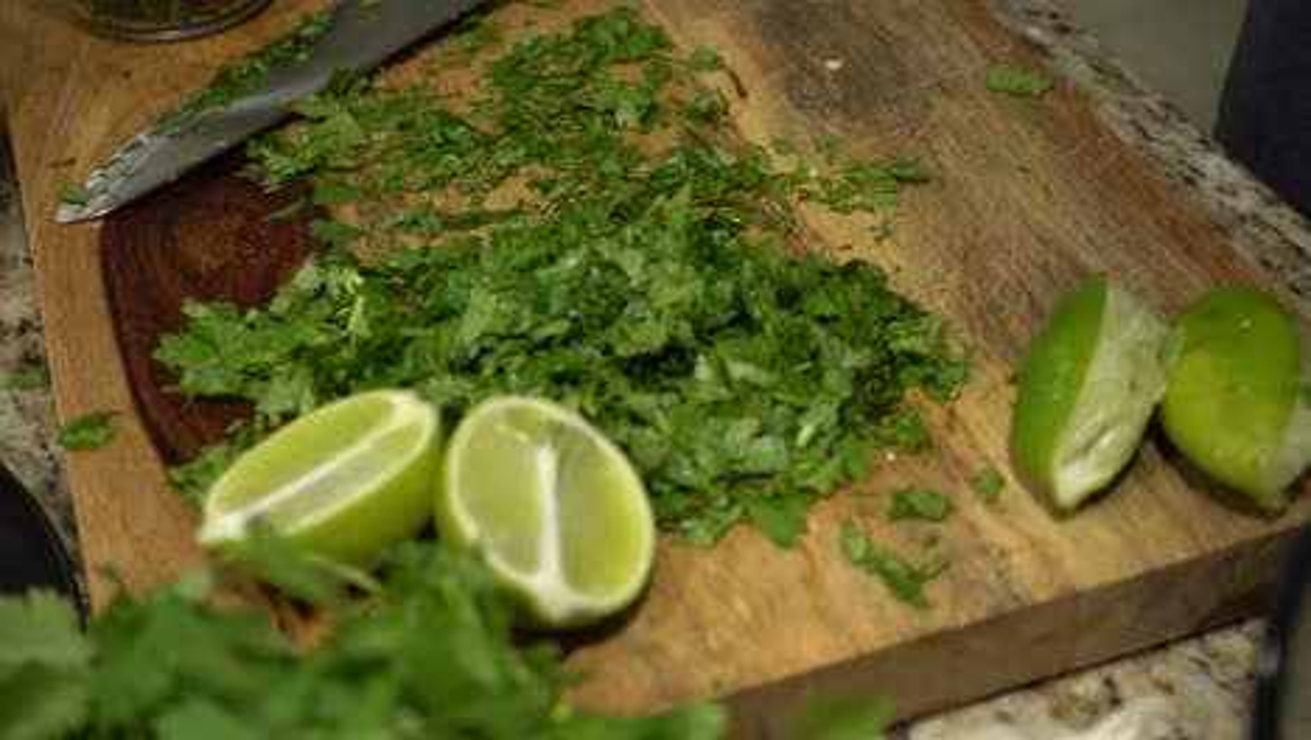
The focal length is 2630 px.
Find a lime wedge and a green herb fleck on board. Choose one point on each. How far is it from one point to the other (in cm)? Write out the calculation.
Lime wedge: pixel (334, 477), depth ≈ 57.2 cm
Green herb fleck on board: pixel (892, 564), depth ≈ 58.6 cm
Gap in the image plane ≈ 12.4 cm
Depth gap = 58.6 - 57.2 = 1.4 cm
Straight-line distance = sqrt(gap in the image plane^2 + depth gap^2) = sqrt(12.4^2 + 1.4^2) = 12.5 cm
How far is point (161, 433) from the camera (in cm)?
62.7
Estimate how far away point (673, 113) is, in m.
0.727
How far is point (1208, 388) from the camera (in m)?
0.596
